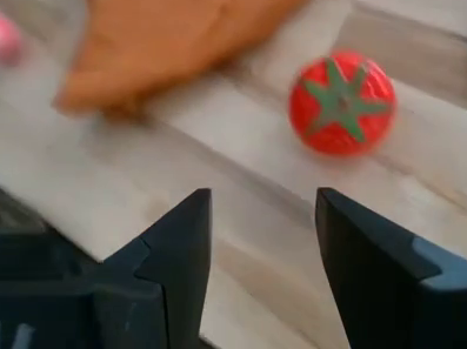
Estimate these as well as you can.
[request] Distance and direction, both horizontal and vertical, from the gripper's aim to the tomato at pixel 341,101?
[reply] Right 41 mm, up 8 mm.
[request] What is the projected distance from the fingertips to the tomato at pixel 341,101 along the approach direction?
[reply] Approx. 81 mm.
